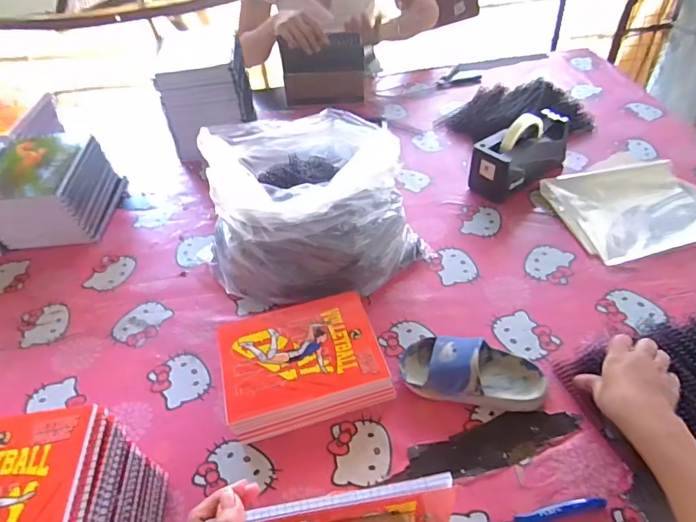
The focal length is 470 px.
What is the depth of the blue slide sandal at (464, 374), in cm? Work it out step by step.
Opposite edges: (400, 359), (546, 383)
Physical size: about 18.3 cm
Size in pixels = sqrt((546 - 400)^2 + (383 - 359)^2) = 148 px
Distance from the camera = focal length * physical size / size in pixels = 470 * 18.3 / 148 = 58.1 cm
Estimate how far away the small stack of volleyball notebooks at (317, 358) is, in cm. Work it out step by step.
Opposite edges: (222, 388), (379, 344)
Physical size: about 21.2 cm
Size in pixels = sqrt((379 - 222)^2 + (388 - 344)^2) = 163 px
Distance from the camera = focal length * physical size / size in pixels = 470 * 21.2 / 163 = 61.1 cm
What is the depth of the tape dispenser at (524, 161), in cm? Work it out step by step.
Opposite edges: (468, 184), (569, 126)
Physical size: about 21.3 cm
Size in pixels = sqrt((569 - 468)^2 + (184 - 126)^2) = 116 px
Distance from the camera = focal length * physical size / size in pixels = 470 * 21.3 / 116 = 86.3 cm
